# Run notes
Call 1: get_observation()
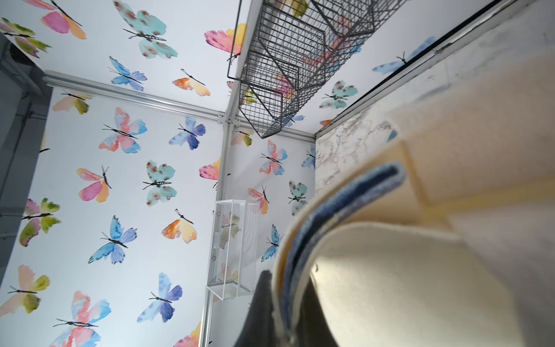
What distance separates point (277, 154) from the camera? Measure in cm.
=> 86.1
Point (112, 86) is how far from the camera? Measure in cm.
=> 63.3
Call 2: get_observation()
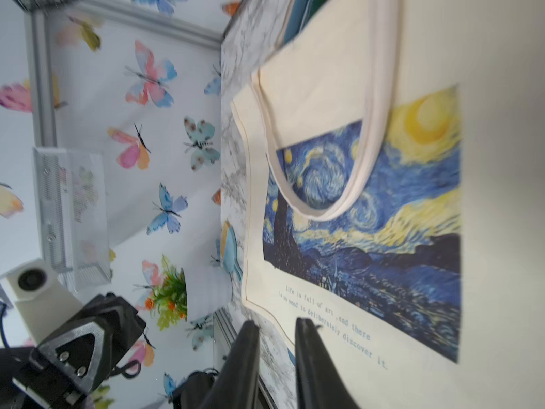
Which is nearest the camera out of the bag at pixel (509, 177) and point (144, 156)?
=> bag at pixel (509, 177)
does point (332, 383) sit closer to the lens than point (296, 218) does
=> yes
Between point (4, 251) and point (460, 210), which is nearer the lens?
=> point (460, 210)
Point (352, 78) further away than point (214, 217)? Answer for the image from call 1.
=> no
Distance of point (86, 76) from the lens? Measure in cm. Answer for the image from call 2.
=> 53.9
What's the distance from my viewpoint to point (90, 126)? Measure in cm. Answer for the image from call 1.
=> 63.2
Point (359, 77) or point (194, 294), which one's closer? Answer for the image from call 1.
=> point (359, 77)
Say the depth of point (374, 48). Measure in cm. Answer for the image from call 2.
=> 13.7
